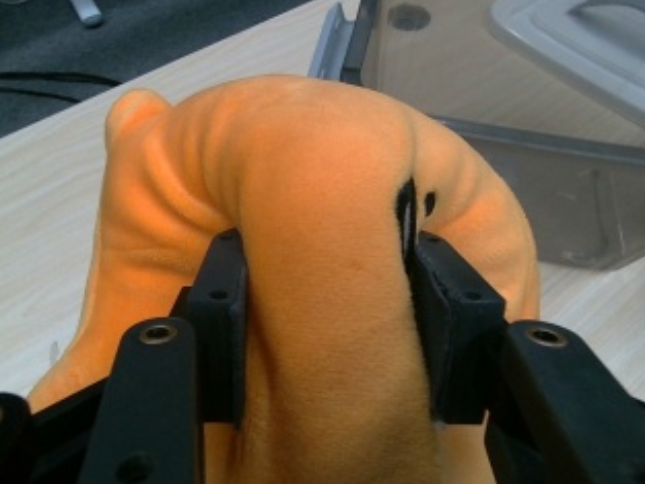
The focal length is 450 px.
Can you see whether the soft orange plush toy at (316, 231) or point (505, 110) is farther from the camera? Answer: point (505, 110)
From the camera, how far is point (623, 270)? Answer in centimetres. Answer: 33.7 cm
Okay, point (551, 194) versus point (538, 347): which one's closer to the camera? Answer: point (538, 347)
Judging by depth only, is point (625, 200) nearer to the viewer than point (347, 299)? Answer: nope
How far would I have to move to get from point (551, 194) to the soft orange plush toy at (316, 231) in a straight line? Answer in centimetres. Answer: 21.1 cm
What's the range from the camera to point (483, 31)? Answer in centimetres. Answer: 47.3 cm
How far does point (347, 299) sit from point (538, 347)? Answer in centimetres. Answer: 3.2 cm
